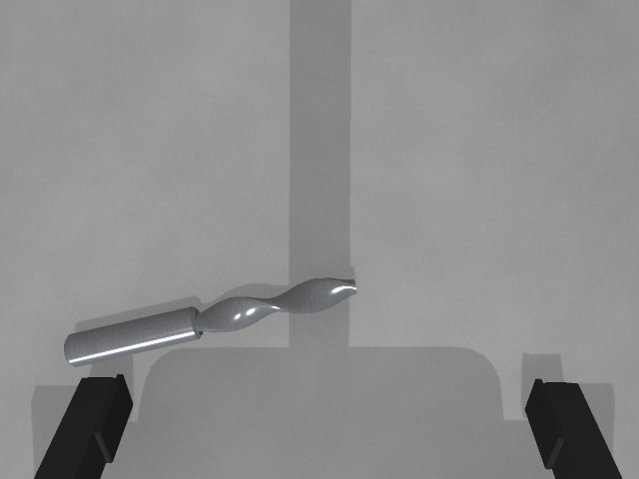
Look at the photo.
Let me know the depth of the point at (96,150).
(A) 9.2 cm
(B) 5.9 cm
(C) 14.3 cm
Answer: (C) 14.3 cm
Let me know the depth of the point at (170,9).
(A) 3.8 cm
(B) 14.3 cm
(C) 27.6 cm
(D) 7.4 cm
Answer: (B) 14.3 cm
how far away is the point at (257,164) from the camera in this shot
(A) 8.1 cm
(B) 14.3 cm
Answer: (B) 14.3 cm
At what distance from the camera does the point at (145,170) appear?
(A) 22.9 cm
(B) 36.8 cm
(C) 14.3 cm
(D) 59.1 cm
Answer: (C) 14.3 cm
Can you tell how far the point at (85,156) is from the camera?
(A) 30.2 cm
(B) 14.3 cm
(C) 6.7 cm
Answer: (B) 14.3 cm
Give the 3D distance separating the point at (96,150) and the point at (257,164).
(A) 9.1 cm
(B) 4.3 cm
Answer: (B) 4.3 cm
